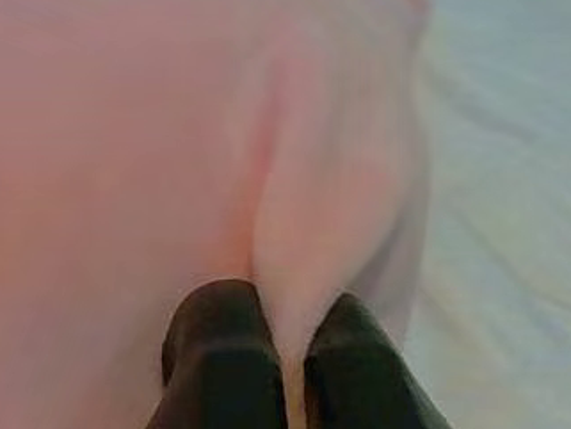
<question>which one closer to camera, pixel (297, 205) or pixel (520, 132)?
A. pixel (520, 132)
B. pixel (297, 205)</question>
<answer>B</answer>
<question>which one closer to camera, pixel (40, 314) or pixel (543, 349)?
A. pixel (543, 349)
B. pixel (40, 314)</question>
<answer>B</answer>
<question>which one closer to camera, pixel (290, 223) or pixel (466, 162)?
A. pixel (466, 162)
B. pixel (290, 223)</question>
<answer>B</answer>
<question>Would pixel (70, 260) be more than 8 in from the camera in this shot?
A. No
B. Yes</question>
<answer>A</answer>
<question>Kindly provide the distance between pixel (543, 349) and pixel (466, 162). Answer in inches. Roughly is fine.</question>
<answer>5 in</answer>
